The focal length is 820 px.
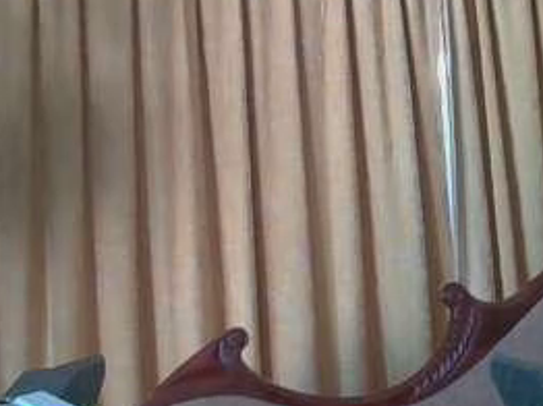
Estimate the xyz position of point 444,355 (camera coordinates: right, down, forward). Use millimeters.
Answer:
(428, 377, 2037)

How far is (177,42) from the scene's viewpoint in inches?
103.58

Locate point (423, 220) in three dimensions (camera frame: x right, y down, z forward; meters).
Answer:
(0.480, 0.055, 2.590)

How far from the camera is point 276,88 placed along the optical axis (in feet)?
8.591

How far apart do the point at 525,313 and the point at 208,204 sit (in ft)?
3.382

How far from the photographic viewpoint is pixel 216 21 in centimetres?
263.4

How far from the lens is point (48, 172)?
258.4 cm

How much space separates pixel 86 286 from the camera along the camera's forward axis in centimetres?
257.0

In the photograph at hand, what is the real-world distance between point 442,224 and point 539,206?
1.108ft

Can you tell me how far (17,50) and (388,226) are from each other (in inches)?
51.86

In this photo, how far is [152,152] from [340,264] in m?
0.697

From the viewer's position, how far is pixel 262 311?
256.6 centimetres

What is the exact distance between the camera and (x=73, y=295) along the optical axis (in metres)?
2.568

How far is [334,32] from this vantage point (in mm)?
2640

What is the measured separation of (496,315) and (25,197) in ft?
4.818

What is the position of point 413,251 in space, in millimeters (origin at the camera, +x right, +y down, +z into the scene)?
(442, 151, 2561)

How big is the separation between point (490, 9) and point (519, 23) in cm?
10.7

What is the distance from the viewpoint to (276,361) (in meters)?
2.557
